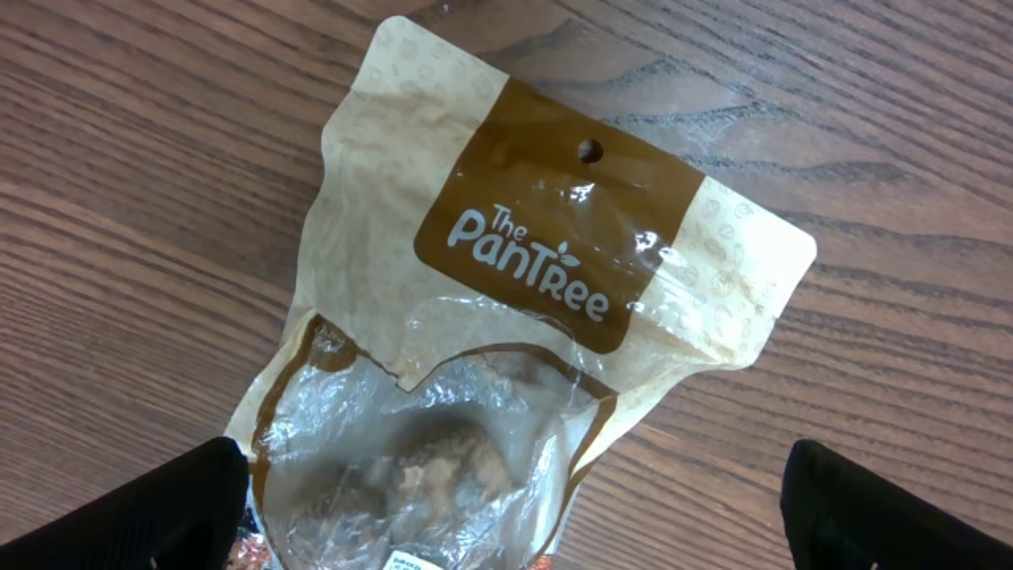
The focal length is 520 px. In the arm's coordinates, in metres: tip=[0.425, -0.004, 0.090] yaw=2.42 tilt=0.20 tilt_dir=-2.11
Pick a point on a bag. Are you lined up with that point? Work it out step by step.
Bag: pixel (540, 274)
Going straight down, the gripper lands at: (513, 339)
Error right in the image ≈ 0.008 m
Error up in the image ≈ 0.021 m
Image right, in the arm's axes = (cos(yaw), sin(yaw)) = (cos(2.42), sin(2.42)) = (-0.751, 0.661)
Image up, in the arm's axes = (-sin(yaw), cos(yaw)) = (-0.661, -0.751)
Move = error right × image right + error up × image up = 0.008 × (-0.751, 0.661) + 0.021 × (-0.661, -0.751) = (-0.020, -0.010) m
Goal = tip + move = (0.425, -0.004) + (-0.020, -0.010) = (0.405, -0.014) m
Length of the move = √((-0.020)² + (-0.010)²) = 0.022 m
Lined up (within 0.02 m)? 0.022 ≥ 0.02, so no
